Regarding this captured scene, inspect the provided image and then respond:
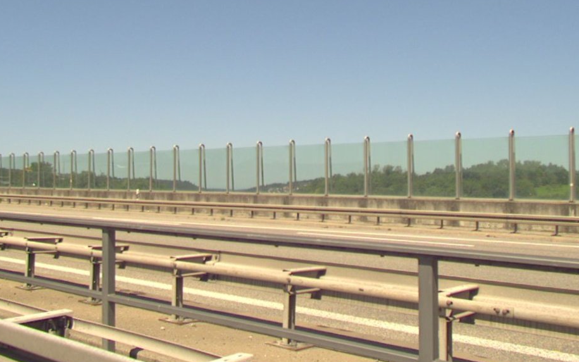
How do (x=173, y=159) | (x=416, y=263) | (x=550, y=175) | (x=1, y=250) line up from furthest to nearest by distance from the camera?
(x=173, y=159) > (x=550, y=175) > (x=416, y=263) > (x=1, y=250)

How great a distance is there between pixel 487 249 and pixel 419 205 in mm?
7816

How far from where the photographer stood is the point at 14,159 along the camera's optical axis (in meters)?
45.1

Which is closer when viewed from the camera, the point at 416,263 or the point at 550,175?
the point at 416,263

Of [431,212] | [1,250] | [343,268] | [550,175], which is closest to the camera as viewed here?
[1,250]

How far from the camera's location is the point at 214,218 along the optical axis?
102ft

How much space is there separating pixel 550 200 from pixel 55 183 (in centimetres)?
3093

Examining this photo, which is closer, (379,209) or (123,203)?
(379,209)

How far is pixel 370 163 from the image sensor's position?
26847 millimetres

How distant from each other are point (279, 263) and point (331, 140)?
16286 millimetres

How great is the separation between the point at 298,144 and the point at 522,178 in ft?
33.6

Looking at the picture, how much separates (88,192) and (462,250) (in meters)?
28.3

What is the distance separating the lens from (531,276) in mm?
11551

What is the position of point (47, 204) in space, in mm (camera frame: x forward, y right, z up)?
(41601, -16316, -1519)

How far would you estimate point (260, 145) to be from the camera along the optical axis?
30.4 m

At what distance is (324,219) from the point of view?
28019 mm

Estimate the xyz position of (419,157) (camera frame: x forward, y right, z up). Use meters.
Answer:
(25.51, 5.11, 0.93)

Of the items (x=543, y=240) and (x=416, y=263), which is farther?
(x=543, y=240)

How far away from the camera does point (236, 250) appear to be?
14732 millimetres

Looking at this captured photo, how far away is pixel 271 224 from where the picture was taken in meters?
27.6

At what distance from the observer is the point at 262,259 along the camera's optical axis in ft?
42.7

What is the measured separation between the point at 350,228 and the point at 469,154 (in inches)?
207

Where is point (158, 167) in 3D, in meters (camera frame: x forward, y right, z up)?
(35.37, -7.47, 0.74)
